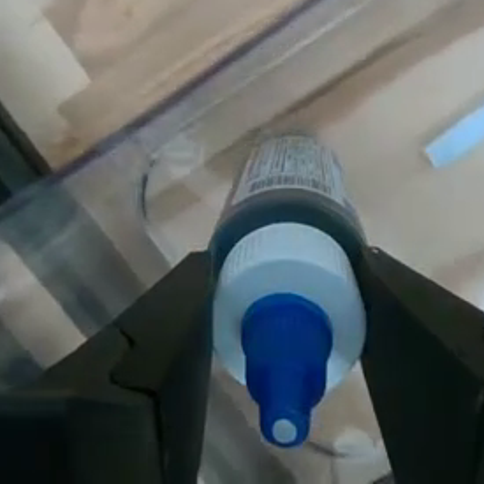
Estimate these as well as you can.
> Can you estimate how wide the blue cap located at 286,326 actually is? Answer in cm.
The estimated width of the blue cap located at 286,326 is 1cm.
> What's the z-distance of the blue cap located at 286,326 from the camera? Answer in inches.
Relative to the camera, the blue cap located at 286,326 sits at a depth of 3in.
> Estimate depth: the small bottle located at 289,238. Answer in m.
The small bottle located at 289,238 sits 0.10m from the camera.
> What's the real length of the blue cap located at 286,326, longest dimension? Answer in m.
The longest visible dimension of the blue cap located at 286,326 is 0.02m.
